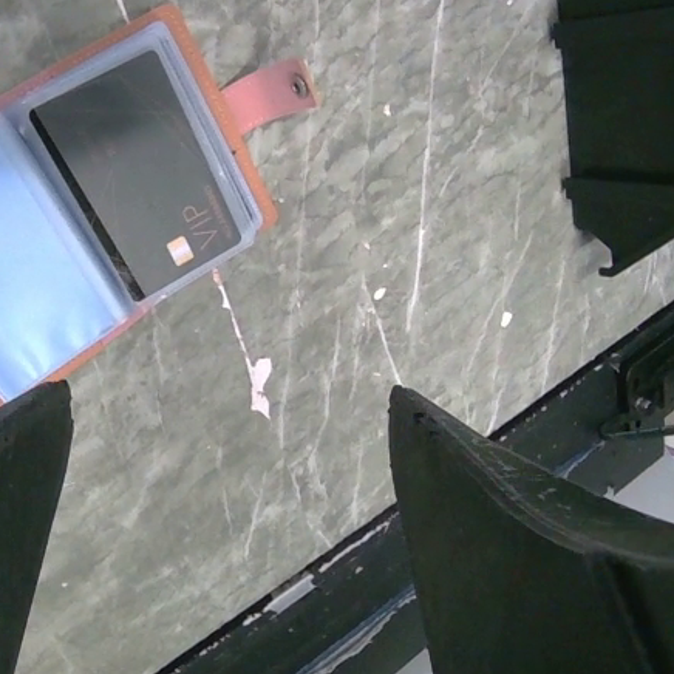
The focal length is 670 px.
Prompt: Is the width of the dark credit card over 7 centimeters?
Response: No

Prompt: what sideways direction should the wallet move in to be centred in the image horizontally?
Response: Right

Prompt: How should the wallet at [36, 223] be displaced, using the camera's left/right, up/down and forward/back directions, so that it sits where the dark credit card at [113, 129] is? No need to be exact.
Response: Right 3 centimeters, then up 4 centimeters, then back 0 centimeters

